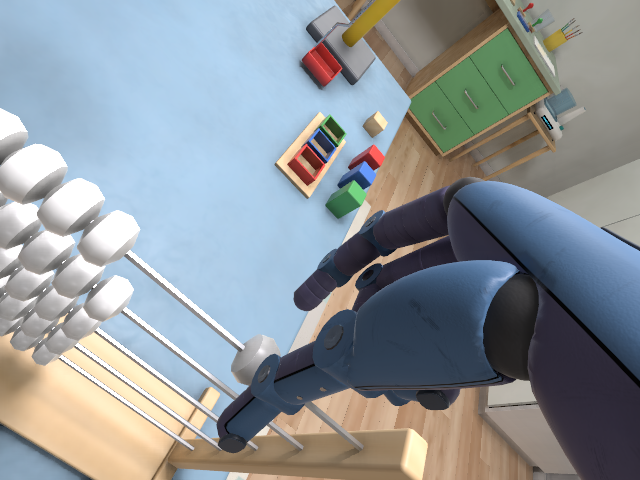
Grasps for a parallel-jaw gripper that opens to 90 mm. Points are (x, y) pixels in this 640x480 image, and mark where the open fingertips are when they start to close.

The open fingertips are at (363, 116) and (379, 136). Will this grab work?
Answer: Yes

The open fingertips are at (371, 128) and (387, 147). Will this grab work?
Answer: No

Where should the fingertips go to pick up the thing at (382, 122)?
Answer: [[363, 117], [380, 136]]

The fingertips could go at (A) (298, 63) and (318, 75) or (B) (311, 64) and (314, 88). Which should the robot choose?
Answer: B

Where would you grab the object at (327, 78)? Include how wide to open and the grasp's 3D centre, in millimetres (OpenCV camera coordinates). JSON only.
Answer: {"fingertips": [[298, 57], [325, 90]], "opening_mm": 82, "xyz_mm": [-16, -337, 806]}

